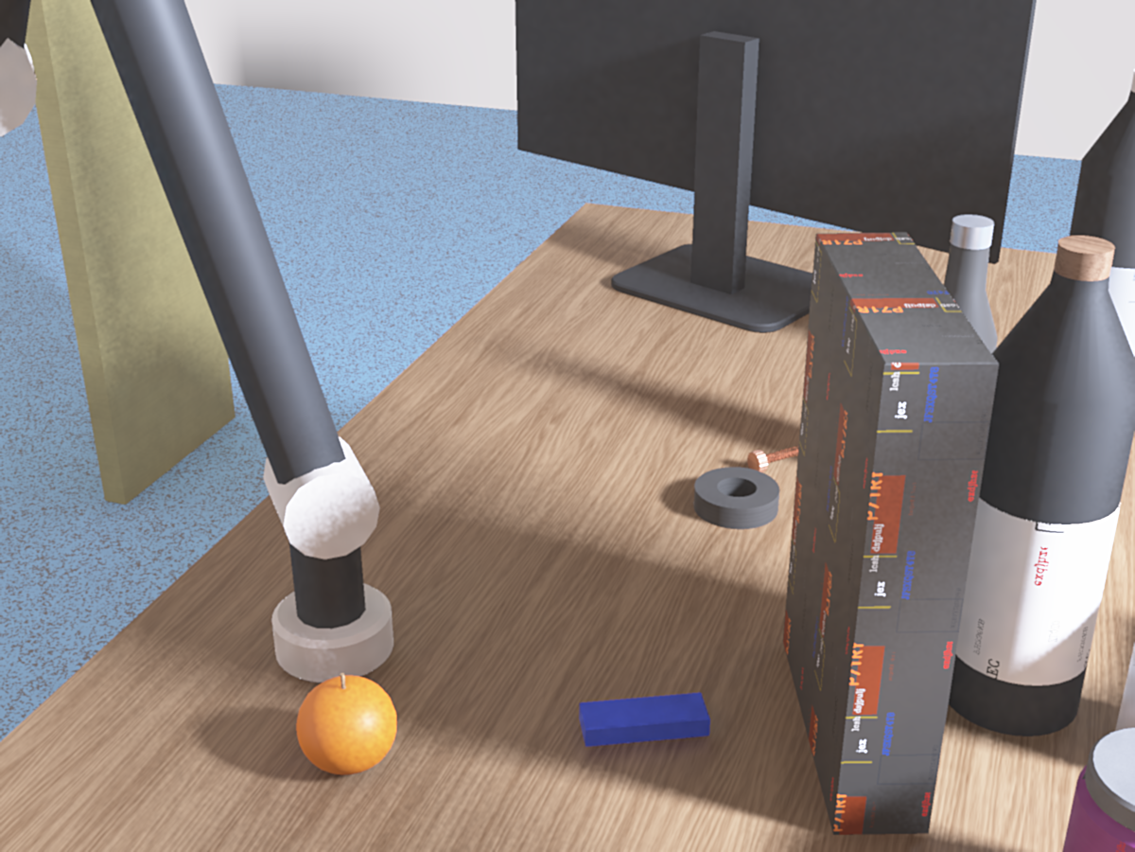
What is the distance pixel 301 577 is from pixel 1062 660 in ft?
1.587

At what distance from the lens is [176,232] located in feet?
9.733

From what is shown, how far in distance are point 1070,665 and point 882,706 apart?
171 mm

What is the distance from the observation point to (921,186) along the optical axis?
1.369 m

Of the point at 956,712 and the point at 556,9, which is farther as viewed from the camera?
the point at 556,9

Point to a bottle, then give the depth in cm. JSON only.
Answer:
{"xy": [1047, 502], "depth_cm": 81.5}

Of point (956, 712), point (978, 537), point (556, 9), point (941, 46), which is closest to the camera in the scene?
point (978, 537)

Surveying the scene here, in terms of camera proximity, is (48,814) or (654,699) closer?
(48,814)

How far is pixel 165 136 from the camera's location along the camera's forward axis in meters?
0.764

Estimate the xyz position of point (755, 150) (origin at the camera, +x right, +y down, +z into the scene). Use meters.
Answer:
(0.197, -0.289, 1.479)

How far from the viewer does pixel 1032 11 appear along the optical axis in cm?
124.2

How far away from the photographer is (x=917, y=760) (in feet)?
2.586

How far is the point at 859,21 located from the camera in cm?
135.0

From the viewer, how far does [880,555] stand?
72.6 centimetres

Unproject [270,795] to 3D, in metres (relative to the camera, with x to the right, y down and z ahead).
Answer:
(-0.178, 0.221, 0.844)

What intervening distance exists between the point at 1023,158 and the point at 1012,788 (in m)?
4.713

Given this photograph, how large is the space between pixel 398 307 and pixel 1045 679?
10.424 ft

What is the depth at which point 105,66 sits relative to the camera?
2.668 metres
